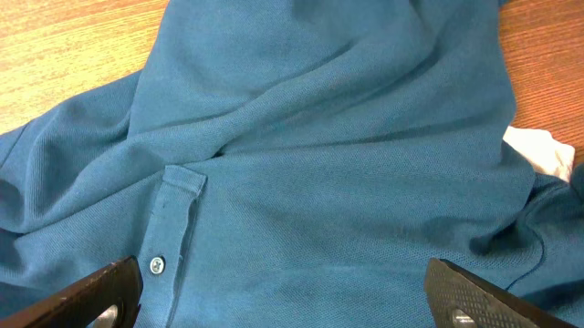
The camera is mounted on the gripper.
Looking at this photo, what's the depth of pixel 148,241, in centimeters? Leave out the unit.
21.8
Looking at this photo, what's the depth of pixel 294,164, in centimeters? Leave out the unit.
21.6
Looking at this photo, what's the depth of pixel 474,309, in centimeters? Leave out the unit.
7.2
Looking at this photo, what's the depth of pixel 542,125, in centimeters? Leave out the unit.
21.6
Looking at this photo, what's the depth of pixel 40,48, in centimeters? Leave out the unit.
28.5
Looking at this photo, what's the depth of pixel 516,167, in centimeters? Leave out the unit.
20.4
